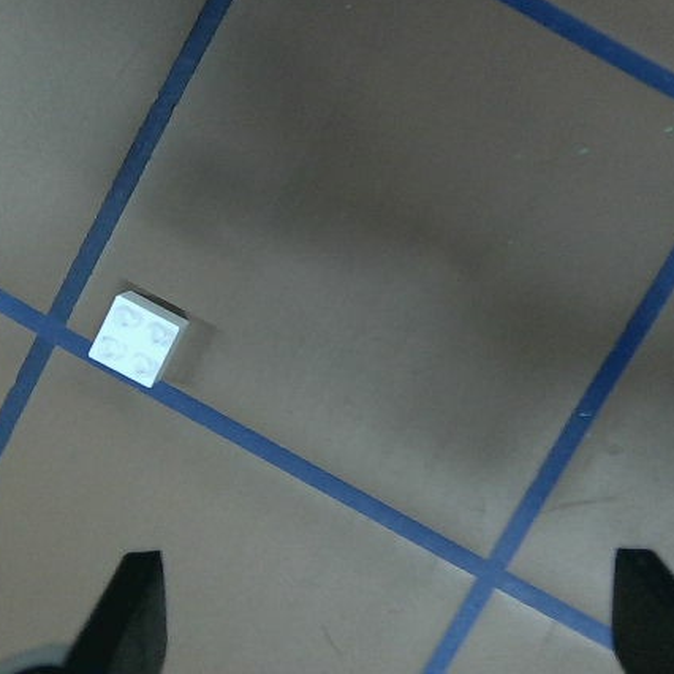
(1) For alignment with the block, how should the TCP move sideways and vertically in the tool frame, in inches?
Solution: left: 4.1 in, up: 0.8 in
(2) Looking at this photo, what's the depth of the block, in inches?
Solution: 13.3 in
